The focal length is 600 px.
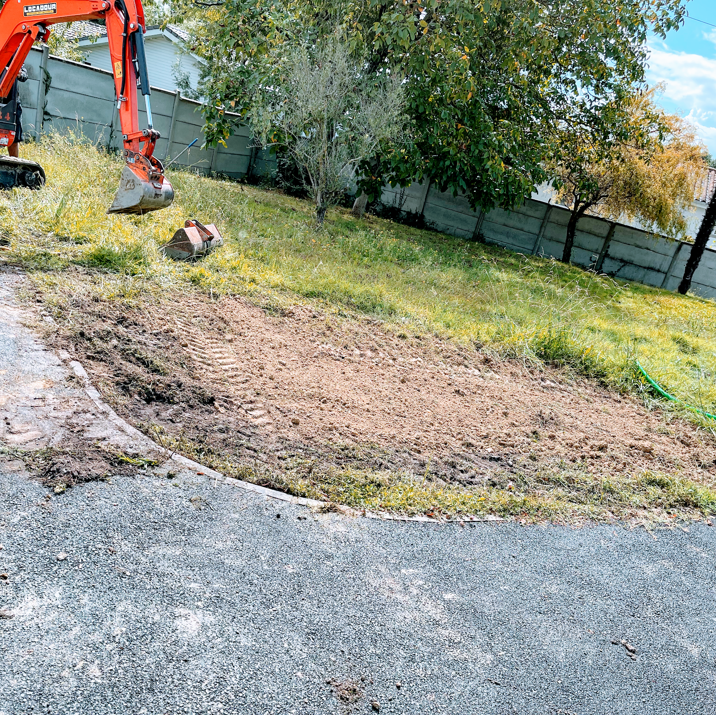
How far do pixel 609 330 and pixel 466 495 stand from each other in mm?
6453

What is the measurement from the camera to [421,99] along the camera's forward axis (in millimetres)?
12977

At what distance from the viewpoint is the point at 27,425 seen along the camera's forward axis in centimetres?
359

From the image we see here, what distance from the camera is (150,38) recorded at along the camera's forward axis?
25609 mm

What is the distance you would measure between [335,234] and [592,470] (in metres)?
8.05

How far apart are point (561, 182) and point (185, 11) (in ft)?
36.2

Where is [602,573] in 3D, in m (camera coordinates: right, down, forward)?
(1.58, 1.40, 3.89)

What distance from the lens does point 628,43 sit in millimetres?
13820

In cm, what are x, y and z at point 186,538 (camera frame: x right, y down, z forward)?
(-90, 95, 315)

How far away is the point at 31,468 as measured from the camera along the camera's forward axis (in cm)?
328

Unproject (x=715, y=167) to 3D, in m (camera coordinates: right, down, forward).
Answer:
(16.47, -8.77, 27.75)

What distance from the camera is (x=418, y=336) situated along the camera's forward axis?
23.7ft

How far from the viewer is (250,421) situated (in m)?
4.46

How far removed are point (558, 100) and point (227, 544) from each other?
15.7m

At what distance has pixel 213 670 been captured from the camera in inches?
96.0

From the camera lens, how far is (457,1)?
1169 centimetres

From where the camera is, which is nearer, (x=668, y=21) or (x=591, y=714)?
(x=591, y=714)

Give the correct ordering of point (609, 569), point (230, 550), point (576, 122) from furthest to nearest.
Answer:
point (576, 122), point (609, 569), point (230, 550)

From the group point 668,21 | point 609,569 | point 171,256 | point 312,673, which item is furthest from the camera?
point 668,21

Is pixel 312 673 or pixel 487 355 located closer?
pixel 312 673

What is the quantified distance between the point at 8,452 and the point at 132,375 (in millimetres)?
1262

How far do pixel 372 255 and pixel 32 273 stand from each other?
6272 mm

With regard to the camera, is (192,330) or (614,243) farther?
(614,243)
